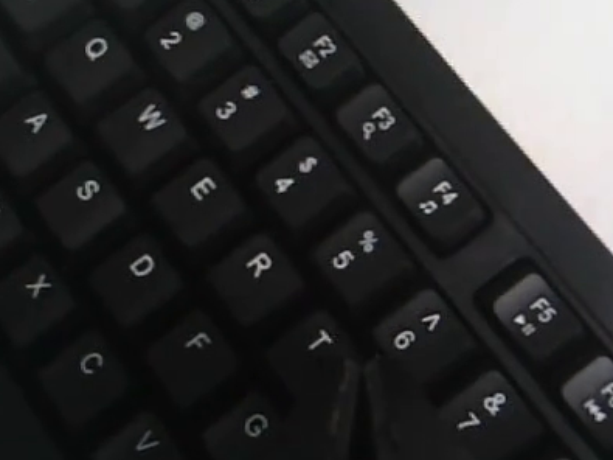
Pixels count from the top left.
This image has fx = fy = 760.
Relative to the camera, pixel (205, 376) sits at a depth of 14.7 cm.
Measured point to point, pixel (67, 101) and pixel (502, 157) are 8.9 cm apart.
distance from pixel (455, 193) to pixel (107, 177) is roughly 7.0 cm
